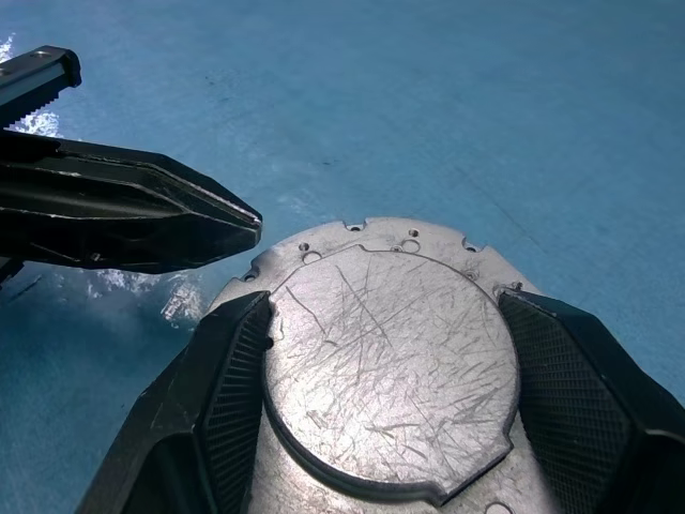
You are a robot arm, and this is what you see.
how much farther is the spot at pixel (253, 60) compared to the spot at pixel (106, 218)
[inches] Tell me briefly. 6 inches behind.
Is the gap between the camera and the motor housing at (391, 364) smaller than 7.5 inches? Return a boolean. true
How far back from the lens is the spot at pixel (309, 456)? [inches] Tell me briefly. Roughly 3 inches from the viewpoint.
The spot at pixel (21, 285) and the spot at pixel (234, 243): which of them is farther from the lens? Tell me briefly. The spot at pixel (21, 285) is deeper.
